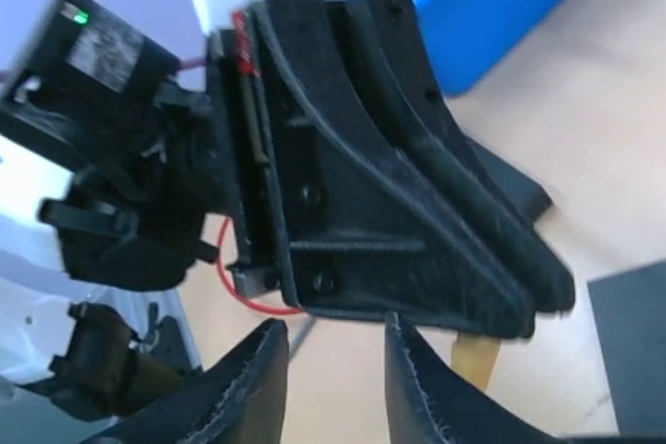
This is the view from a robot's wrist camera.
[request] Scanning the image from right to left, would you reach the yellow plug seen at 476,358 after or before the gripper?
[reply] before
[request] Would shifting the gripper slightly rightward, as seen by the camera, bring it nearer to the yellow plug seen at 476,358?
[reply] yes
